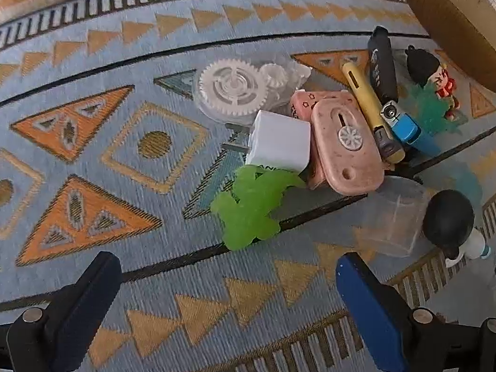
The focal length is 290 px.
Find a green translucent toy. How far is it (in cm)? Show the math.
Location: (243, 210)
Endpoints: (225, 243), (281, 170)
Apparent size = sqrt((281 - 225)^2 + (243 - 170)^2) = 92 px
Physical size: about 4.5 cm
Distance = focal length * physical size / apparent size = 290 * 4.5 / 92 = 14.2 cm
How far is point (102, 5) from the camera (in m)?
0.189
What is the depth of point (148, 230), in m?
0.142
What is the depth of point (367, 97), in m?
0.161
